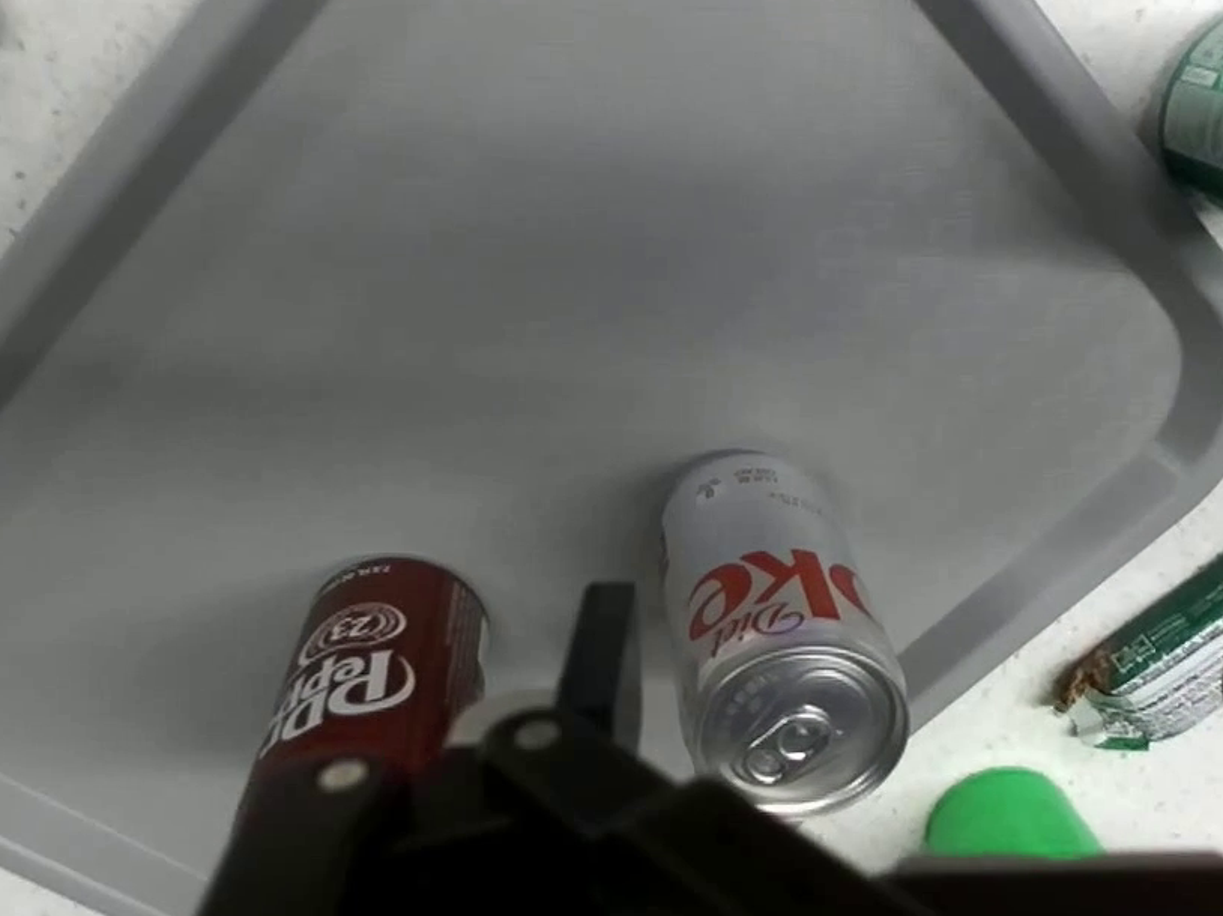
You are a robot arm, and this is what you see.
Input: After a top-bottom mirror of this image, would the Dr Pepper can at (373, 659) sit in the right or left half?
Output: left
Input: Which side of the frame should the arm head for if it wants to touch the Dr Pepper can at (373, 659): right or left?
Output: left
